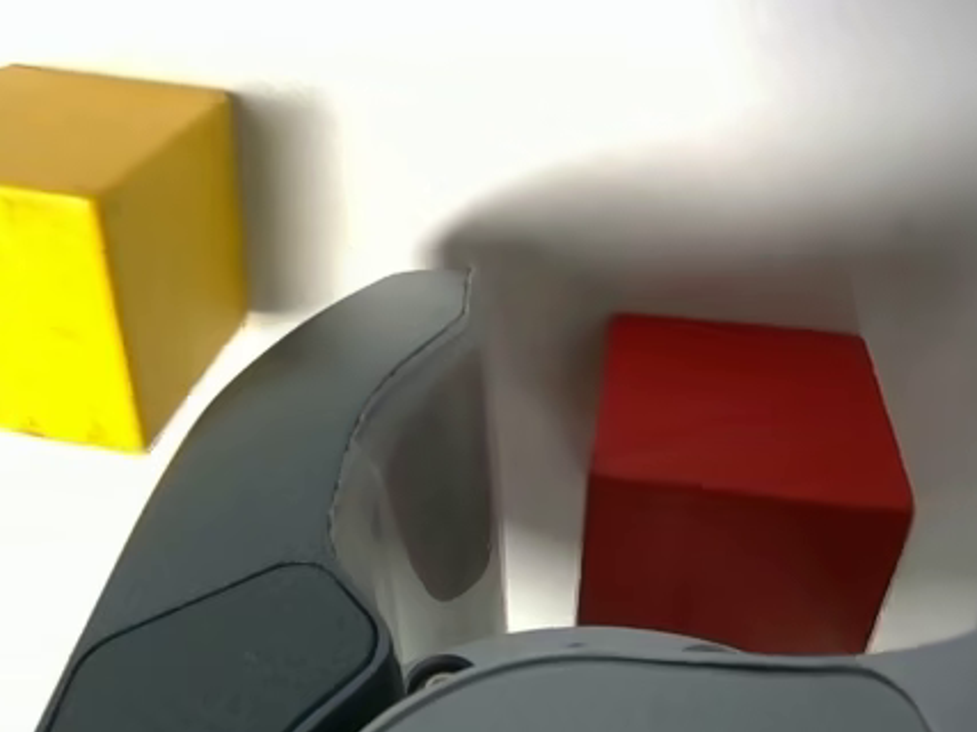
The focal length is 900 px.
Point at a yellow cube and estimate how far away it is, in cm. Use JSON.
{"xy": [35, 227], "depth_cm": 10.9}
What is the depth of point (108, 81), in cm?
13.7
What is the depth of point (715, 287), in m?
0.139
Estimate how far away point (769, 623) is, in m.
0.121
